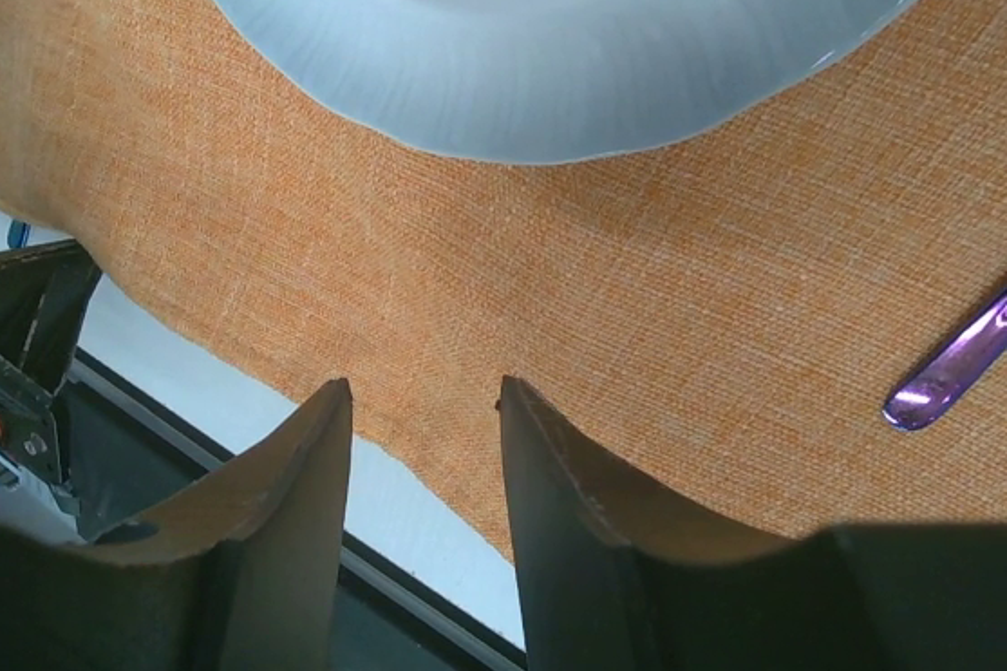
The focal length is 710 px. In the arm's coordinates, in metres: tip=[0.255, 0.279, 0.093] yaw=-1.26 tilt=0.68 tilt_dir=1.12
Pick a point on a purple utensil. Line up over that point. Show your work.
Purple utensil: pixel (968, 355)
Spot straight below the gripper: (552, 279)
Error right in the picture: about 0.102 m
Error up in the picture: about 0.000 m
Picture right, in the arm's axes = (cos(yaw), sin(yaw)) = (cos(-1.26), sin(-1.26)) = (0.306, -0.952)
Picture up, in the arm's axes = (-sin(yaw), cos(yaw)) = (0.952, 0.306)
Move = error right * picture right + error up * picture up = 0.102 * (0.306, -0.952) + 0.000 * (0.952, 0.306) = (0.031, -0.097) m
New position = tip + move = (0.255, 0.279) + (0.031, -0.097) = (0.286, 0.182) m
Distance to move = sqrt(0.031^2 + (-0.097)^2) = 0.102 m
Lined up already (within 0.02 m)? 0.102 >= 0.02, so no
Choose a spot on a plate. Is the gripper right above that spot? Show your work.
Plate: pixel (490, 13)
Spot straight below the gripper: (552, 279)
Error right in the picture: about -0.011 m
Error up in the picture: about 0.073 m
Picture right, in the arm's axes = (cos(yaw), sin(yaw)) = (cos(-1.26), sin(-1.26)) = (0.306, -0.952)
Picture up, in the arm's axes = (-sin(yaw), cos(yaw)) = (0.952, 0.306)
Move = error right * picture right + error up * picture up = -0.011 * (0.306, -0.952) + 0.073 * (0.952, 0.306) = (0.066, 0.033) m
New position = tip + move = (0.255, 0.279) + (0.066, 0.033) = (0.321, 0.312) m
Distance to move = sqrt(0.066^2 + 0.033^2) = 0.074 m
Lined up (within 0.02 m)? 0.074 >= 0.02, so no
